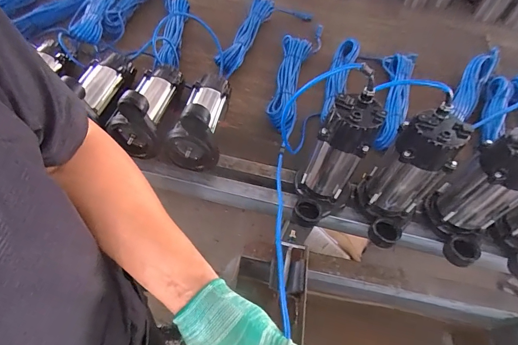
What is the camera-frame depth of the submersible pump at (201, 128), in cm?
77.2
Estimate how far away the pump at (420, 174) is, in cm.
63.3
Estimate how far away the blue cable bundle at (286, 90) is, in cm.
92.6
